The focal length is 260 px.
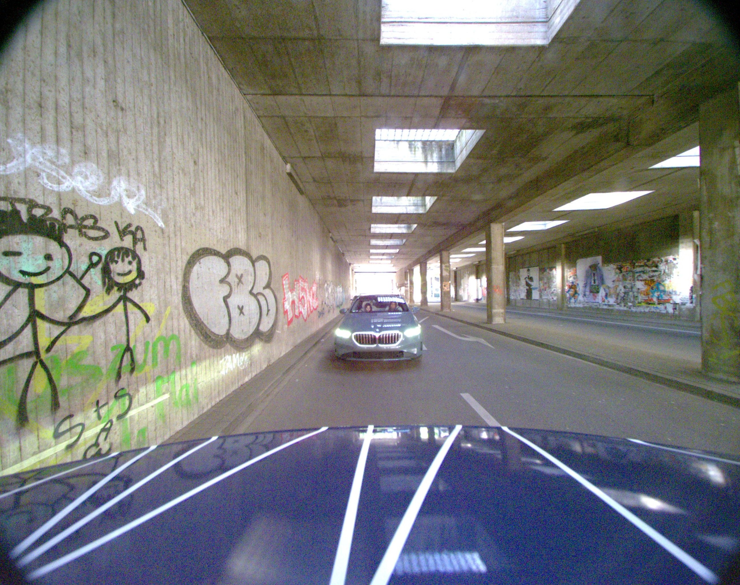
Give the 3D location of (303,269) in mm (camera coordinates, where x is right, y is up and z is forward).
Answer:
(-2245, 855, 8608)

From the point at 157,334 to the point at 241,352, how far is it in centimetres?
186

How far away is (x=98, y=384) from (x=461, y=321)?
41.4 ft

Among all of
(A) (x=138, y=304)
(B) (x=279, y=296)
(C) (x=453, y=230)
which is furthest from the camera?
(C) (x=453, y=230)

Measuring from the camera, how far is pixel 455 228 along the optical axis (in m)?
13.3

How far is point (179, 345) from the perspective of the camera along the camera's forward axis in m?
2.91

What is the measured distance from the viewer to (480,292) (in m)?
31.4

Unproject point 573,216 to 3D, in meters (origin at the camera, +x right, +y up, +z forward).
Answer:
(9.08, 3.56, 11.70)

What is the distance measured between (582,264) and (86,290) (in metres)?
21.0

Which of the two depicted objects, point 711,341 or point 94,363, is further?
point 711,341

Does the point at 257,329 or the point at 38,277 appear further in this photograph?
the point at 257,329

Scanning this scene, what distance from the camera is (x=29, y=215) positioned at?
165cm

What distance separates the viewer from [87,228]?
1985 mm

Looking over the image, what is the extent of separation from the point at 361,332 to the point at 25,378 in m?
4.19

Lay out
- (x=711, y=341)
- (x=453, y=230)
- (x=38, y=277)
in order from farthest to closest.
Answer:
(x=453, y=230) > (x=711, y=341) > (x=38, y=277)

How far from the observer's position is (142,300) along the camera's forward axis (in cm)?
246

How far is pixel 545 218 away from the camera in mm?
12028

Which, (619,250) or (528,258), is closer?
(619,250)

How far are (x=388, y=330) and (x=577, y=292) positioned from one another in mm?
17164

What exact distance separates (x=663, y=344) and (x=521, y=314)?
33.4 feet

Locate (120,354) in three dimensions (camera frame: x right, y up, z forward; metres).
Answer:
(-2.15, -0.50, 2.22)

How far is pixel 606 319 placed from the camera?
43.3 feet

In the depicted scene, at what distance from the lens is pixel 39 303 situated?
5.53ft
